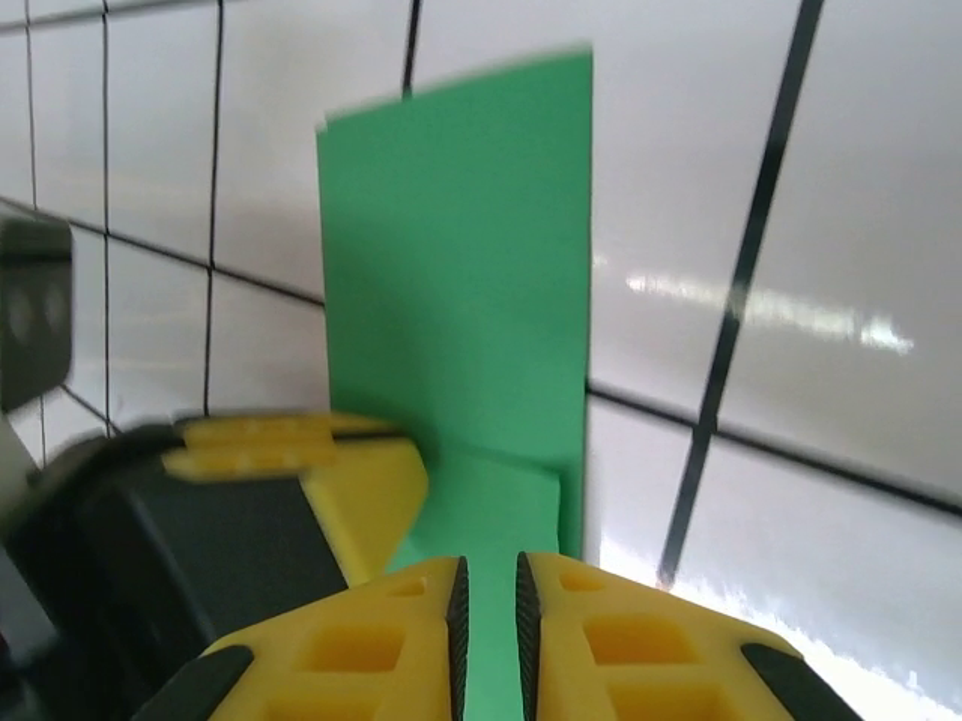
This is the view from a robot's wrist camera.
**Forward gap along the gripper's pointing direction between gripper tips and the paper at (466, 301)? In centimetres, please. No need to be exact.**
8 cm

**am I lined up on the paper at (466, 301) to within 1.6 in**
yes

